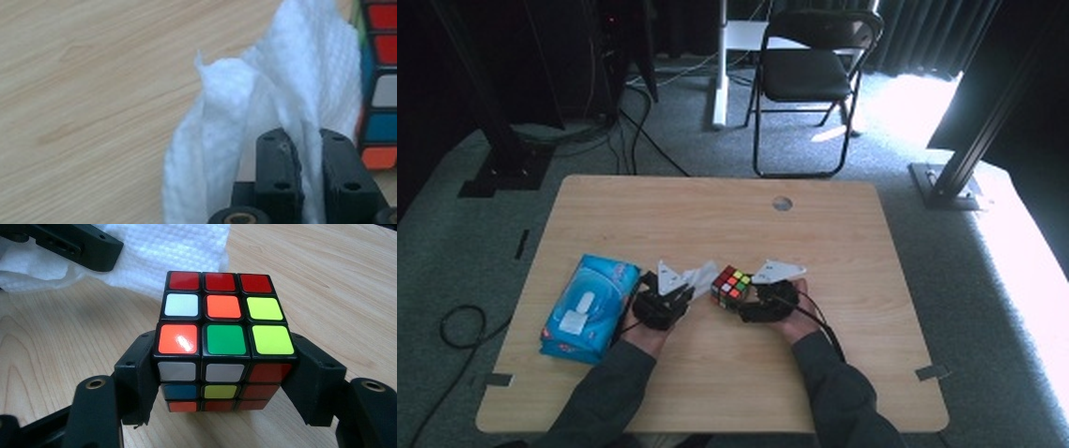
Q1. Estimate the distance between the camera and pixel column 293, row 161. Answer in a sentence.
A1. Measured from the camera, pixel column 293, row 161 is 88 mm away.

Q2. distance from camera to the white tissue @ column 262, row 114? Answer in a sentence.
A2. The photo places the white tissue @ column 262, row 114 at a depth of 104 mm.

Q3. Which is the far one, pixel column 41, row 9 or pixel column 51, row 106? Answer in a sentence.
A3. Of the pair pixel column 41, row 9 and pixel column 51, row 106, the one farther out is pixel column 41, row 9.

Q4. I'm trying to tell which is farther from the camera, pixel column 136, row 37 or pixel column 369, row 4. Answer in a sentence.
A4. When pixel column 136, row 37 and pixel column 369, row 4 are compared by camera distance, the farther is pixel column 136, row 37.

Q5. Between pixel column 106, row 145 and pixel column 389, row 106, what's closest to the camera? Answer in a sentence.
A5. Between pixel column 106, row 145 and pixel column 389, row 106, the one closer to the camera is pixel column 389, row 106.

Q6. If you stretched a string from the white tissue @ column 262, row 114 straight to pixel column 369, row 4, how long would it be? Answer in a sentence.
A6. The actual distance between the white tissue @ column 262, row 114 and pixel column 369, row 4 is close to 65 mm.

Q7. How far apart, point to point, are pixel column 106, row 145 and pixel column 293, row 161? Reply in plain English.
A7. Straight-line distance, pixel column 106, row 145 to pixel column 293, row 161: 140 mm.

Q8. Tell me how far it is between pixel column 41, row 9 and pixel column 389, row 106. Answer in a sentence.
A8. Pixel column 389, row 106 lies at a distance from pixel column 41, row 9 of about 255 mm.

